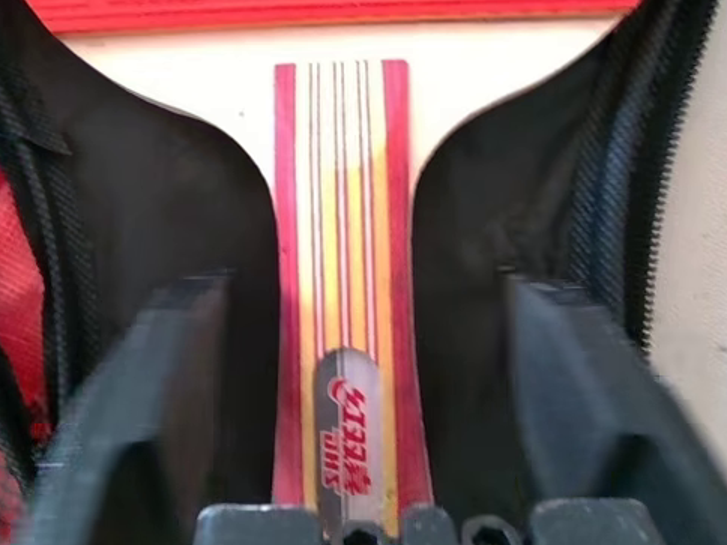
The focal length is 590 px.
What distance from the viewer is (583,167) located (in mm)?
113

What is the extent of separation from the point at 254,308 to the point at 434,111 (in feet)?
0.17

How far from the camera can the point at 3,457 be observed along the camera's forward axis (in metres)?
0.11

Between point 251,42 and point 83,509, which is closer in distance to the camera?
point 83,509

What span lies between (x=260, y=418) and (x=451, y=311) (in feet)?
0.15

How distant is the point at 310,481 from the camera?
0.377ft

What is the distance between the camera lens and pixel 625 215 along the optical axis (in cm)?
11.0

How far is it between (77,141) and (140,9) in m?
0.03

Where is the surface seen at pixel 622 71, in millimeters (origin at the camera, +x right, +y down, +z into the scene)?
(48, -37, 112)

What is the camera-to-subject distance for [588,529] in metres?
0.07

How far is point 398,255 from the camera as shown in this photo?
0.11 m

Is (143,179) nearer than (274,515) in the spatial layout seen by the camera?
No

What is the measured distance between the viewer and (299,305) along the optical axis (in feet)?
0.38

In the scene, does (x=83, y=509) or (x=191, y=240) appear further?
(x=191, y=240)

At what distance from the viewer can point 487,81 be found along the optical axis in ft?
0.37

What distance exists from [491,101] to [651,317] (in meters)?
0.05

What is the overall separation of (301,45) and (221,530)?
8.9cm

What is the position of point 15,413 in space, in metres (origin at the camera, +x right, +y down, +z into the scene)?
(-0.068, 0.028, 0.111)

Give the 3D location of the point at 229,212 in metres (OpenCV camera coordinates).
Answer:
(-0.027, -0.012, 0.115)

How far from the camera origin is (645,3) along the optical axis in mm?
110

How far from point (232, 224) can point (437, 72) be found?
5.0 cm
